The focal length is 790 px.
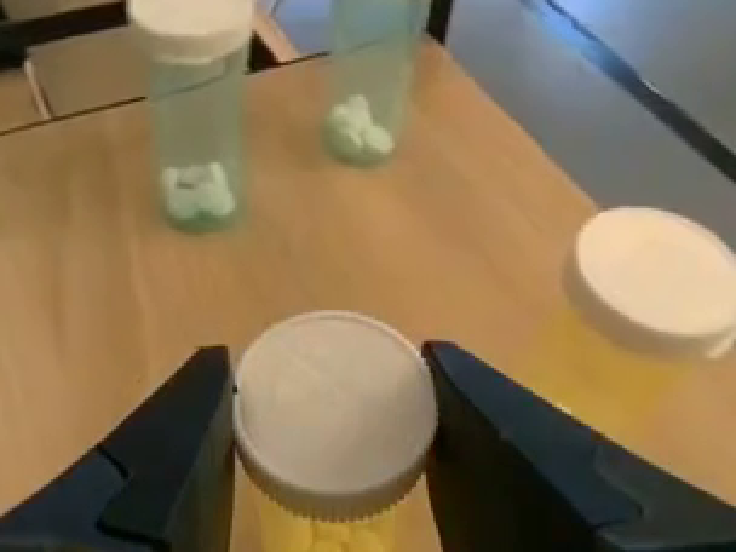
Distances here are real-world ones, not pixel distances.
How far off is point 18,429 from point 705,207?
171.8cm

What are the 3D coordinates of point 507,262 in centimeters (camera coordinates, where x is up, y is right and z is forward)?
(0.4, 3.4, 20.6)

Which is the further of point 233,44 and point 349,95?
point 349,95

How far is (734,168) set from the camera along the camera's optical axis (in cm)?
178.7

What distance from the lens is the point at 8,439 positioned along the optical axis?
0.157m

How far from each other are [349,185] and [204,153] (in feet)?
0.152

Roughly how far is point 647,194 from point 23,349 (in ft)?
5.456

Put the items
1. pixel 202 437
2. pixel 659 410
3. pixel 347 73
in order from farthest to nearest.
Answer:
pixel 347 73
pixel 659 410
pixel 202 437

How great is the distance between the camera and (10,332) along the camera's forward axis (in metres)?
0.174

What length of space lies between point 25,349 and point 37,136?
0.075 metres

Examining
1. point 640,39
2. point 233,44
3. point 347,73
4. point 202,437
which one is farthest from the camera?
point 640,39

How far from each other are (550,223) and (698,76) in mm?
1983

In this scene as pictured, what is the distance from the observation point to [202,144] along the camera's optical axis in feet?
0.605

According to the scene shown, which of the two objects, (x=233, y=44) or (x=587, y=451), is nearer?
(x=587, y=451)

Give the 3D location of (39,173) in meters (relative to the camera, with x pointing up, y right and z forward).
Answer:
(0.029, -0.091, 0.207)

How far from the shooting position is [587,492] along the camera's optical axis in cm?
7.0

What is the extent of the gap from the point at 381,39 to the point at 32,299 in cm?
10.6

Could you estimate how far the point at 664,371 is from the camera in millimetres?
124

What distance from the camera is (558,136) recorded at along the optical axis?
1784 mm

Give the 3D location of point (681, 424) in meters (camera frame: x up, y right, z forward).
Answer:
(-0.032, 0.067, 0.182)

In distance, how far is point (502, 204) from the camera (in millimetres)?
220

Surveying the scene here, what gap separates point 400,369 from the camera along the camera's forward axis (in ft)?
0.331
